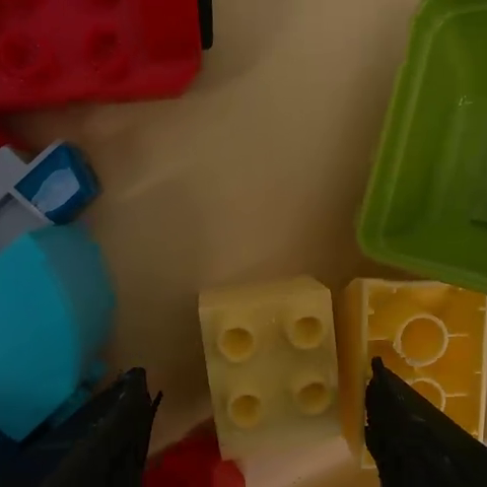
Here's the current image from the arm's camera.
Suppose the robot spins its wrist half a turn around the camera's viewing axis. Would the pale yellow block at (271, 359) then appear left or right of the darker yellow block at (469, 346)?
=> right
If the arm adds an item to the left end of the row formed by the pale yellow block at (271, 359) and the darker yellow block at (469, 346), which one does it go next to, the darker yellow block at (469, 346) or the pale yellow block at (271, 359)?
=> the pale yellow block
